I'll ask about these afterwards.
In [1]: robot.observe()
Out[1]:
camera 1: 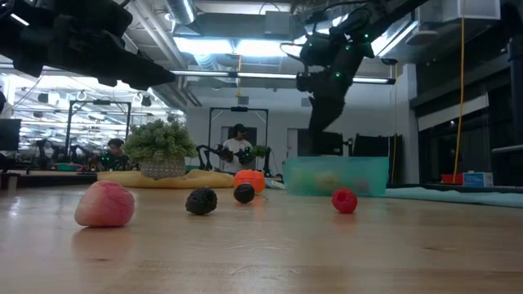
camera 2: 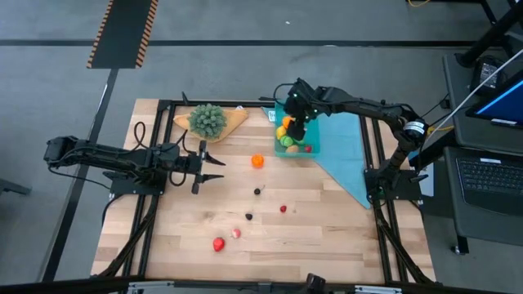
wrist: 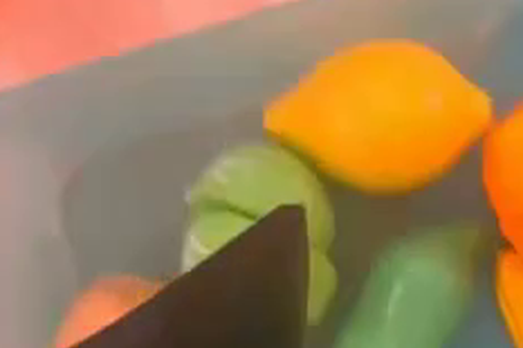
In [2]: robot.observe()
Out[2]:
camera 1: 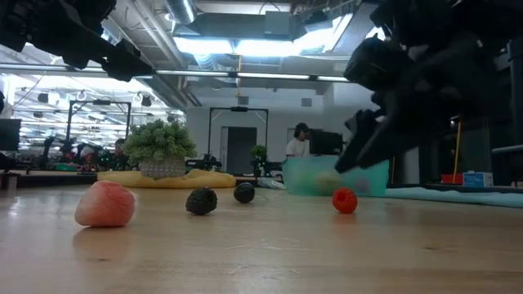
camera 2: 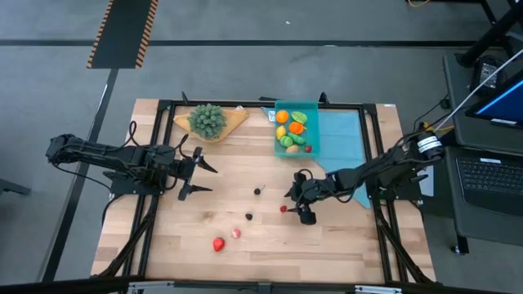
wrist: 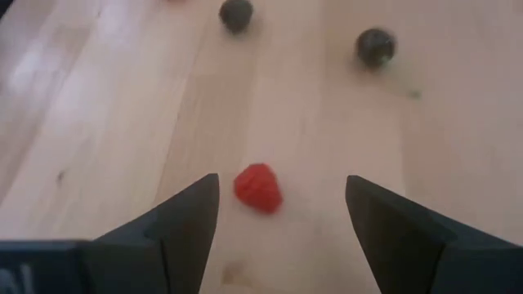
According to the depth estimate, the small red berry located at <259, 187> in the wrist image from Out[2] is 13.8 centimetres from the camera.
